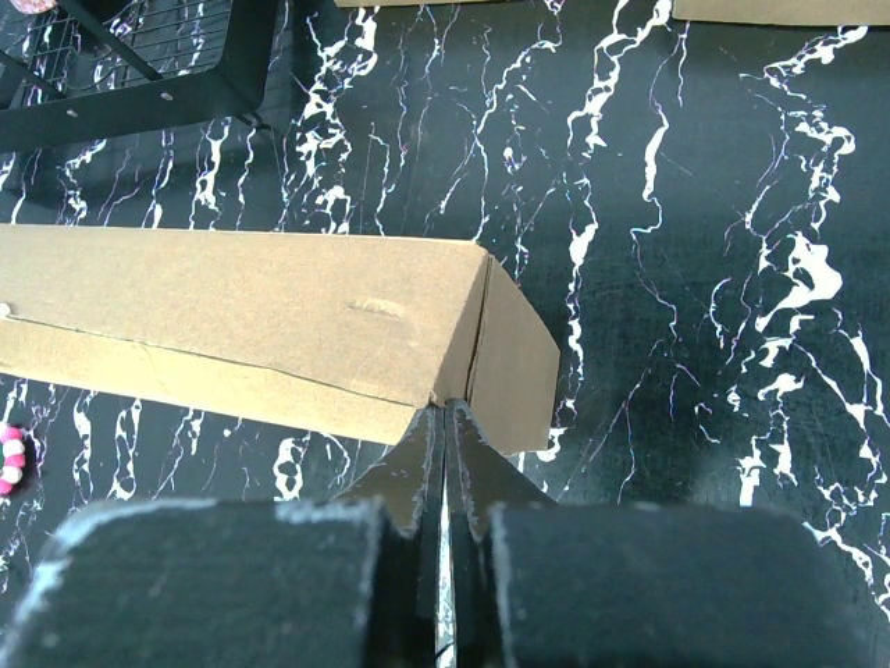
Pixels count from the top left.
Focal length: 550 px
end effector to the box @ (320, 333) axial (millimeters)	14
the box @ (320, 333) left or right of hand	left
